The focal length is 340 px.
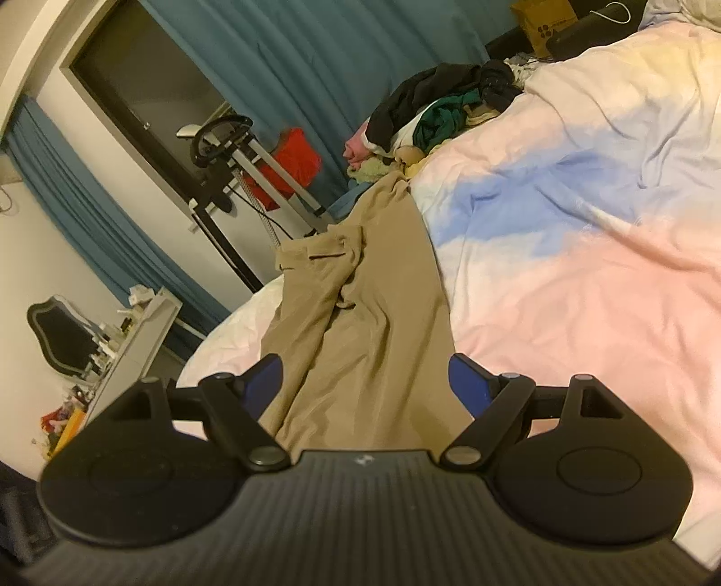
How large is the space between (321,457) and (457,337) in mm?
252

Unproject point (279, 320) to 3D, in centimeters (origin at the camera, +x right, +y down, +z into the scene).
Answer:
(-13.4, 6.3, 50.4)

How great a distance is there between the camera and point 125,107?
1.343 meters

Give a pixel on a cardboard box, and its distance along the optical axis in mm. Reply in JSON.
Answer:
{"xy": [543, 17], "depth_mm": 932}

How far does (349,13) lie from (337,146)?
647 mm

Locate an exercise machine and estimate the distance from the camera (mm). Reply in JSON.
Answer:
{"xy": [235, 157], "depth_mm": 969}

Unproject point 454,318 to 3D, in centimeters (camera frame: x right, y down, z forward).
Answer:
(8.4, 3.7, 31.1)

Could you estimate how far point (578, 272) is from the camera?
0.245 metres

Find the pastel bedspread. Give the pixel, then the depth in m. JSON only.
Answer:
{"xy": [586, 280], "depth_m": 0.233}

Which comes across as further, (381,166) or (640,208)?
(381,166)

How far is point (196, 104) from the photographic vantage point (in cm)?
143.6

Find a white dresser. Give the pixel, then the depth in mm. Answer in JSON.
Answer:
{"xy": [131, 342], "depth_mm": 1238}

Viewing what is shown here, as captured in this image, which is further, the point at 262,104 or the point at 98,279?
the point at 98,279

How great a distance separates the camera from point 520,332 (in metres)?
0.251

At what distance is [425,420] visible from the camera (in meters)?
0.242

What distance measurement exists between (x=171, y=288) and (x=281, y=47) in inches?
54.41

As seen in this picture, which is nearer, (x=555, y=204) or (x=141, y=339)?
(x=555, y=204)

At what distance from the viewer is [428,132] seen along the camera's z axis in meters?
1.042

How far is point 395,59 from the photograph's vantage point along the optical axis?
1.250m

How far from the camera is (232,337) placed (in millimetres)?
610

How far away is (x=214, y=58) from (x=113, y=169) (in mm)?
854
